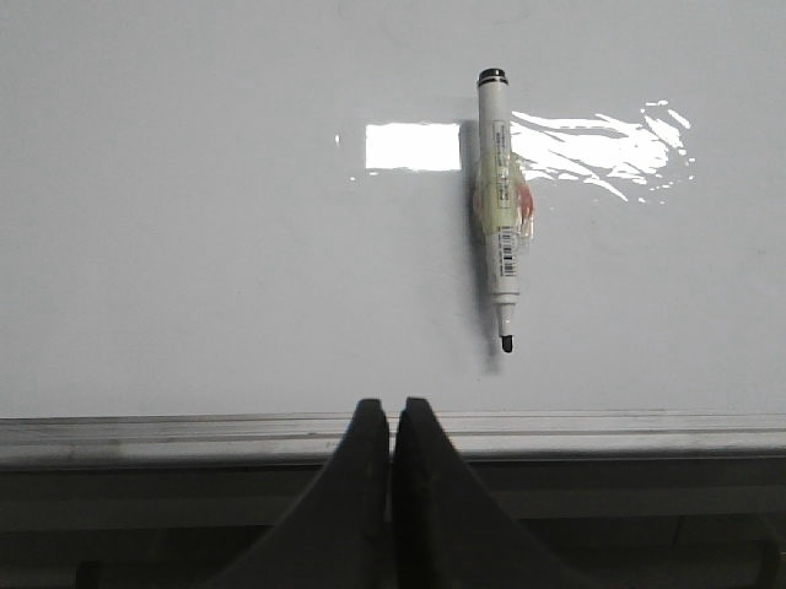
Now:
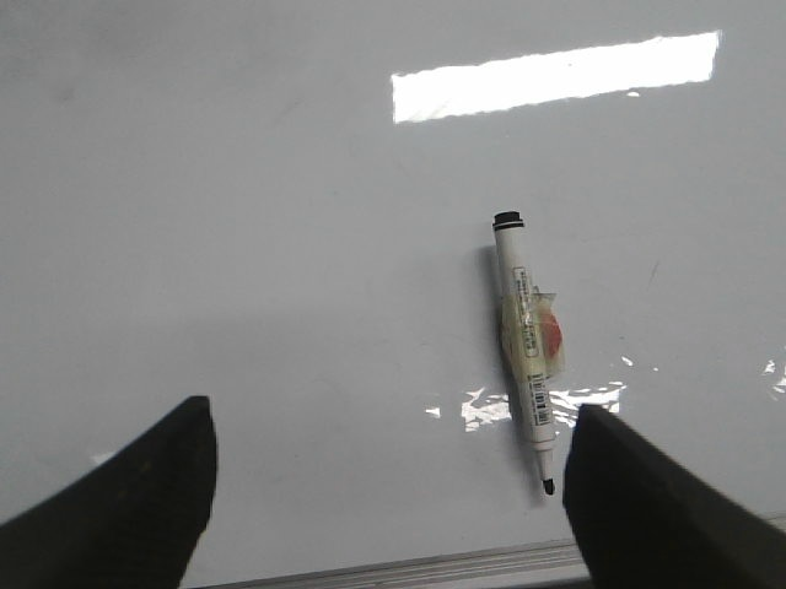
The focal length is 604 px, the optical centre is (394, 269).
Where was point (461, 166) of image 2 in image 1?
[448, 39]
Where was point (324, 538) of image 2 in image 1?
[260, 379]
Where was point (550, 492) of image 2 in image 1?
[509, 350]
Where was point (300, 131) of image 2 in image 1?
out of view
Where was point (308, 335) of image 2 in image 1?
[272, 175]
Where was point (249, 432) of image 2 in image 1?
[193, 261]
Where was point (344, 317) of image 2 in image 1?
[312, 162]
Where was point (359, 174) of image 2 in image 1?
[345, 31]
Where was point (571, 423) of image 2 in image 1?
[535, 296]
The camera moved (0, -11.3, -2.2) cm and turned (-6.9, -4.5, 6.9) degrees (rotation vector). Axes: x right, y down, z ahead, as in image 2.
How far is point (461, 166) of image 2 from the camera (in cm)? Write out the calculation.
Match in image 1: (448, 39)
Lens distortion: small
Corrected for the turn = (448, 39) rotated by (6.9, 4.5, -6.9) degrees = (466, -59)
Parallax in y = -59 - 166 = -225 px
Pixels from centre = -59 - 269 = -328 px
Depth = (focal length * move down - pixels from centre * move ahead) / parallax = (604 * (-11.3) - (-328) * (-2.2)) / (-225) = (-6825.2 - 721.6) / (-225) = -7546.8 / (-225) = 33.5 cm
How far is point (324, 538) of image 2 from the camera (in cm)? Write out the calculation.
Match in image 1: (260, 379)
Lens distortion: small
Corrected for the turn = (260, 379) rotated by (6.9, 4.5, -6.9) degrees = (320, 316)
Parallax in y = 316 - 538 = -222 px
Pixels from centre = 316 - 269 = 47 px
Depth = (focal length * move down - pixels from centre * move ahead) / parallax = (604 * (-11.3) - 47 * (-2.2)) / (-222) = (-6825.2 - (-103.4)) / (-222) = -6721.8 / (-222) = 30.3 cm
